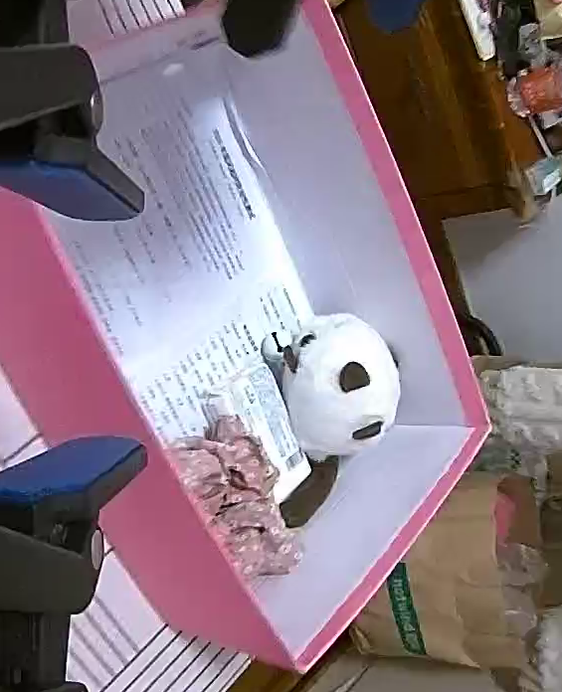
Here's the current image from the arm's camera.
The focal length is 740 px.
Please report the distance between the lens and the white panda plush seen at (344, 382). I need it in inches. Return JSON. {"answer_in": 15.7}
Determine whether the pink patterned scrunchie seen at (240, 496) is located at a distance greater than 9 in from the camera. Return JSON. {"answer": true}
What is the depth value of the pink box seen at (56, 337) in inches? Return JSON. {"answer_in": 10.9}
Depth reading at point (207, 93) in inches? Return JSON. {"answer_in": 16.3}
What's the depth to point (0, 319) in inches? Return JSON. {"answer_in": 12.0}
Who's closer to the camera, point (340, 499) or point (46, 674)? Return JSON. {"answer": "point (46, 674)"}
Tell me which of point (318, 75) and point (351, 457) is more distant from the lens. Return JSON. {"answer": "point (351, 457)"}
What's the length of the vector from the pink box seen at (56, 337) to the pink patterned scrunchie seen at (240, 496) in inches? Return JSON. {"answer_in": 5.9}
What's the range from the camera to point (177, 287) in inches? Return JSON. {"answer_in": 16.0}
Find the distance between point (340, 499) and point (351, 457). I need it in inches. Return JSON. {"answer_in": 1.7}
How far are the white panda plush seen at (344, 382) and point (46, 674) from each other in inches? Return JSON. {"answer_in": 12.4}
